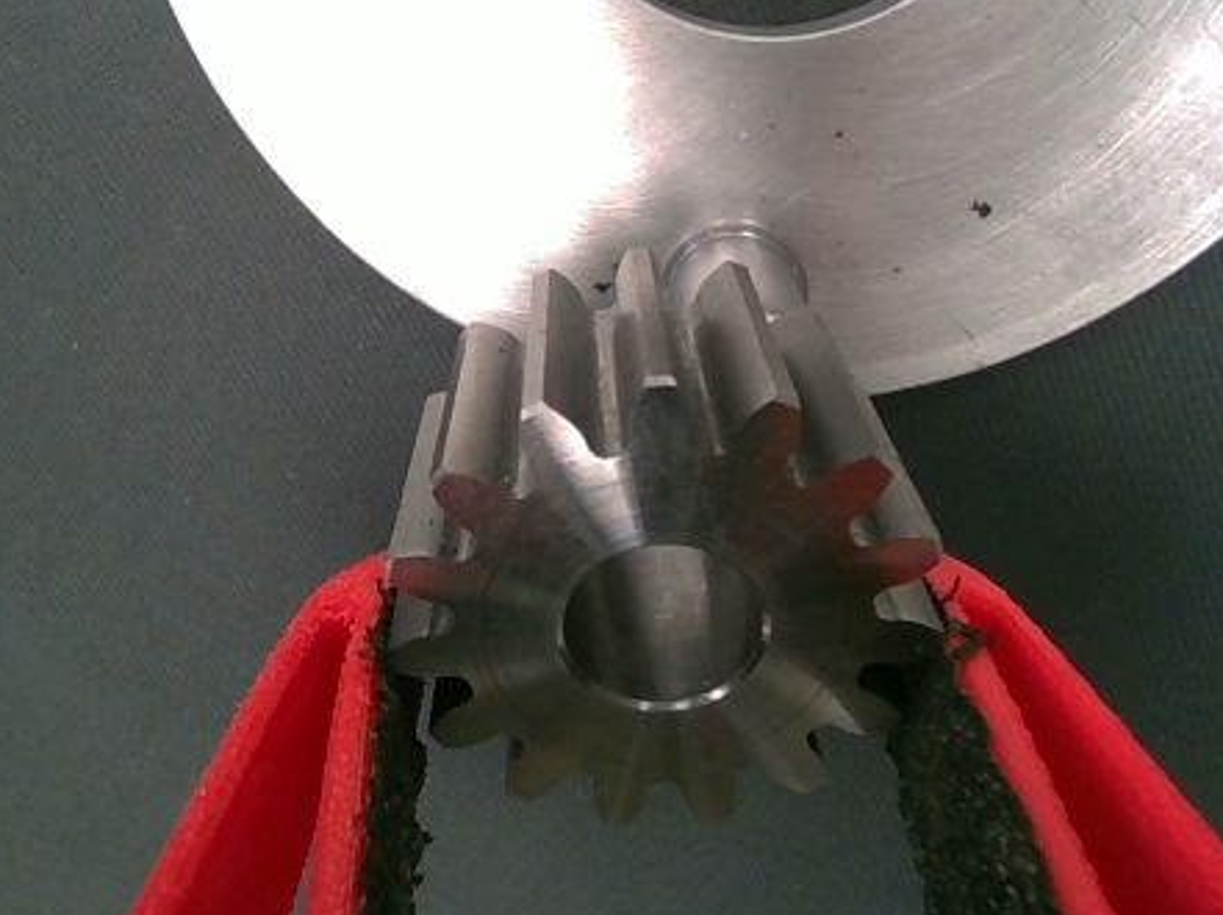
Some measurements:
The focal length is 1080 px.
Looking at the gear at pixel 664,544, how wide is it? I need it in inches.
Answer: around 1.6 in
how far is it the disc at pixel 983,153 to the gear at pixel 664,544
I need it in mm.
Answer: around 68 mm
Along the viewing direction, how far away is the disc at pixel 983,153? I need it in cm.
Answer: around 11.9 cm
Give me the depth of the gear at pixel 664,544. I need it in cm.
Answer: around 7.7 cm
